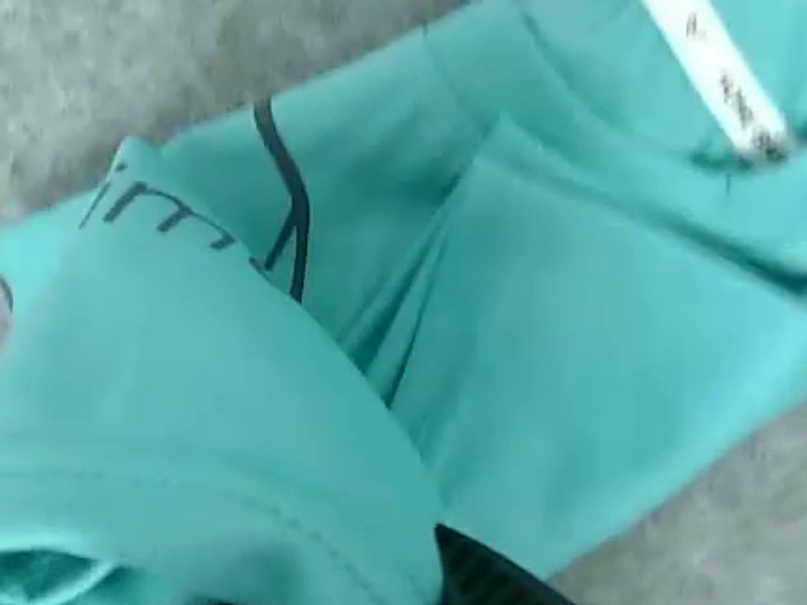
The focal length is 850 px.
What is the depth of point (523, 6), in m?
0.192
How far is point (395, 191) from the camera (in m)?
0.193
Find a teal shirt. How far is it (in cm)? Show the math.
Location: (604, 317)
Edges: (175, 138), (650, 507)
Size in the image = sqrt((650 - 175)^2 + (507 - 138)^2) = 601 px
Physical size ≈ 14.1 cm
Distance from the camera = focal length * physical size / size in the image = 850 * 14.1 / 601 = 19.9 cm
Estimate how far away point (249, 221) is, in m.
0.192
